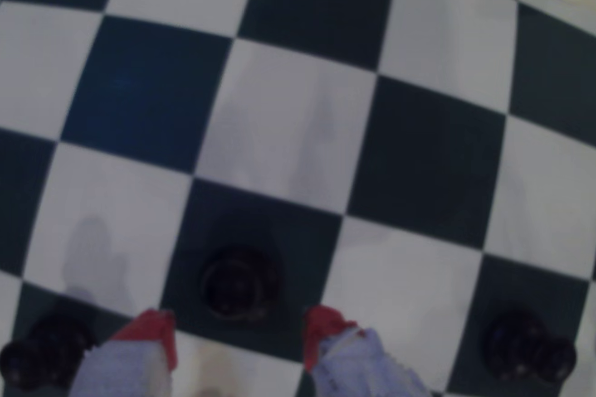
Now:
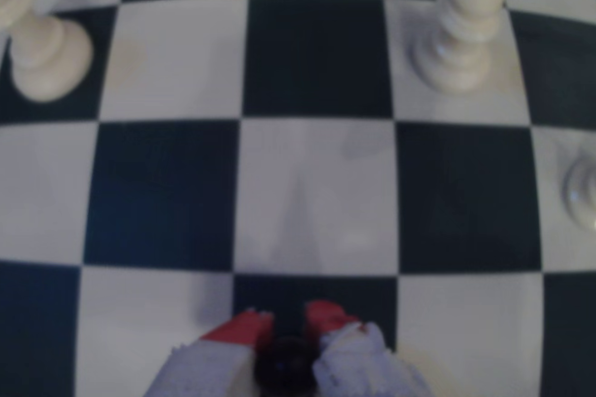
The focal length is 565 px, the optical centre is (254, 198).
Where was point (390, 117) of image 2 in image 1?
out of view
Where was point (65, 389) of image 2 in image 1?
[191, 151]
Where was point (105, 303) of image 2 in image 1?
[254, 75]
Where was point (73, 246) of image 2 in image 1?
[230, 21]
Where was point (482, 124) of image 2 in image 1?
[579, 28]
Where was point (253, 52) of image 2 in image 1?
out of view
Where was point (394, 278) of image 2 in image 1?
[505, 117]
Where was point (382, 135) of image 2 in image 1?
[508, 7]
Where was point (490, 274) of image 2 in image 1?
[574, 141]
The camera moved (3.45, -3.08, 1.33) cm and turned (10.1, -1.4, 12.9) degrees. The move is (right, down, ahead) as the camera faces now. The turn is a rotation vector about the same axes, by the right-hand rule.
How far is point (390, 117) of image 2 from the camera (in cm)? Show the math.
Same point in image 1: out of view, so can't triangulate
Estimated depth ≈ 13.3 cm
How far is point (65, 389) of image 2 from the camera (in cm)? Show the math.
Same point in image 1: (191, 151)
Lens distortion: too large to triangulate
Estimated depth ≈ 12.2 cm
